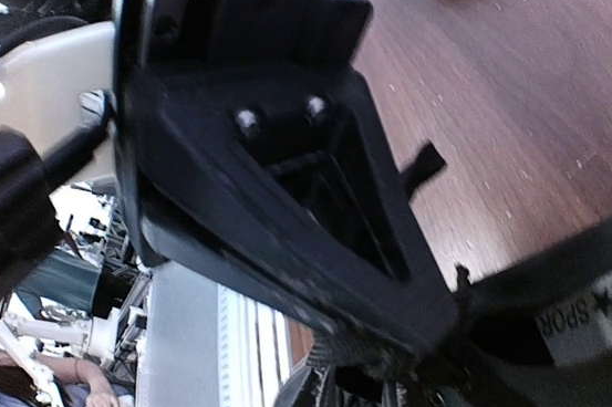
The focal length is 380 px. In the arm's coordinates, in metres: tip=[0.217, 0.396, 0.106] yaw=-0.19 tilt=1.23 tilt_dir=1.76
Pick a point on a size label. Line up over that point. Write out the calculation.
Size label: pixel (583, 326)
Going straight down, the gripper lands at: (506, 382)
Error right in the picture ≈ 0.044 m
Error up in the picture ≈ 0.011 m
Picture right, in the arm's axes = (cos(yaw), sin(yaw)) = (cos(-0.19), sin(-0.19)) = (0.982, -0.189)
Picture up, in the arm's axes = (-sin(yaw), cos(yaw)) = (0.189, 0.982)
Move = error right · picture right + error up · picture up = 0.044 · (0.982, -0.189) + 0.011 · (0.189, 0.982) = (0.045, 0.002) m
New position = tip + move = (0.217, 0.396) + (0.045, 0.002) = (0.262, 0.398) m
Distance to move = √(0.045² + 0.002²) = 0.045 m
Lined up before the move (within 0.02 m)? 0.045 ≥ 0.02, so no
